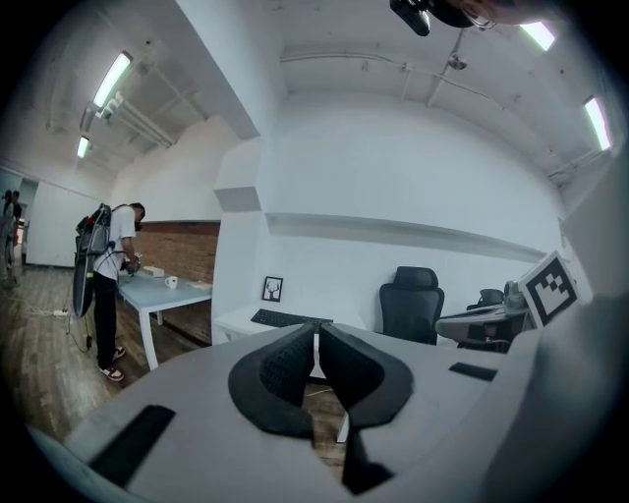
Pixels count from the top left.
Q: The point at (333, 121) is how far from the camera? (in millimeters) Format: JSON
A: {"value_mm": 1183}
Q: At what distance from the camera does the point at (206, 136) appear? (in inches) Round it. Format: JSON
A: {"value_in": 58}
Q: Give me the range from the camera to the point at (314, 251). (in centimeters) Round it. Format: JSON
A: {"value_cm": 123}
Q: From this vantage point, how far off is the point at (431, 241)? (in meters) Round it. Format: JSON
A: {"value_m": 1.11}
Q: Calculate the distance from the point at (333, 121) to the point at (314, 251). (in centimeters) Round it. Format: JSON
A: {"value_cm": 129}
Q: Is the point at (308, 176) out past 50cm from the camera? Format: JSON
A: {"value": true}
